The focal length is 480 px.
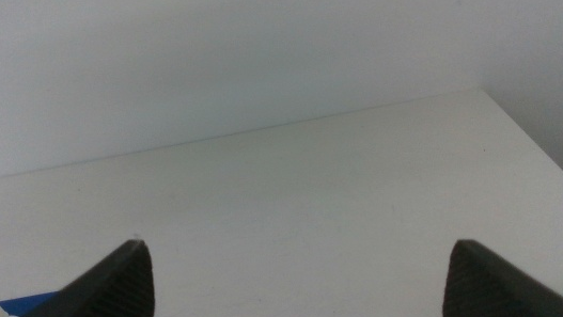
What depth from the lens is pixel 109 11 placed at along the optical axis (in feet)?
1.934

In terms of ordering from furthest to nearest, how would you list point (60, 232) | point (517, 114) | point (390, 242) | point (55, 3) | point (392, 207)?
point (517, 114) > point (55, 3) > point (60, 232) > point (392, 207) > point (390, 242)

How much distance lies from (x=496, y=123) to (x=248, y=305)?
34.8 cm

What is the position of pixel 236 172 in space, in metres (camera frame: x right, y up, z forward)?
(-0.053, -0.016, 0.564)

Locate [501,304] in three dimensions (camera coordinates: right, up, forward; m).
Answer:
(0.042, -0.028, 0.094)

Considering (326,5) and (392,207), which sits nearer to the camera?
(392,207)

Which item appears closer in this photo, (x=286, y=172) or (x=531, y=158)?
(x=531, y=158)

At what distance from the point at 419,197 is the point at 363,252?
0.288 feet

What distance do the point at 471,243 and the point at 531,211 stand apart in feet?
1.068

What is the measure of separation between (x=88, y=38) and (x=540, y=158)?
0.532 m

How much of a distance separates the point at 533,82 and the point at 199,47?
0.430 metres

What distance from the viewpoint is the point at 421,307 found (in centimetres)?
33.5

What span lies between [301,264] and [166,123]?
0.345 metres

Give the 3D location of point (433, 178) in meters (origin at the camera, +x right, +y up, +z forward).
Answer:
(0.145, -0.019, 0.469)

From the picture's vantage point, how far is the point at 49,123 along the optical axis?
66.3cm

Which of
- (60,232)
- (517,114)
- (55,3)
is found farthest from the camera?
(517,114)

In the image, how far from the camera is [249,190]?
52.2 cm

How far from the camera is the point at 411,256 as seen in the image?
0.381 m

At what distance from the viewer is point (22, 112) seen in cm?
65.6

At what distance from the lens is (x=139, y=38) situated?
606mm

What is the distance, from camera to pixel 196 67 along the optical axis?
62.4 centimetres

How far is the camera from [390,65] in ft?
2.036

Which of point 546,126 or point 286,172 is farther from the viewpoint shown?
point 546,126
